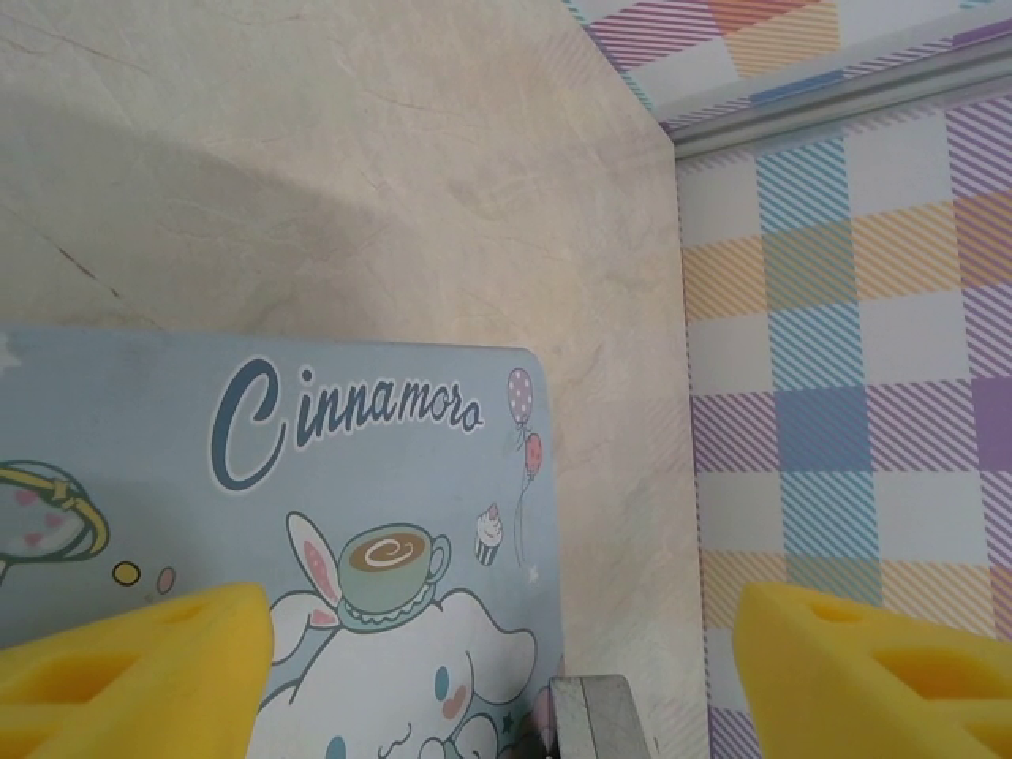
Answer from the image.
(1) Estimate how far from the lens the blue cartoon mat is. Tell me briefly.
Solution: Roughly 139 mm from the viewpoint.
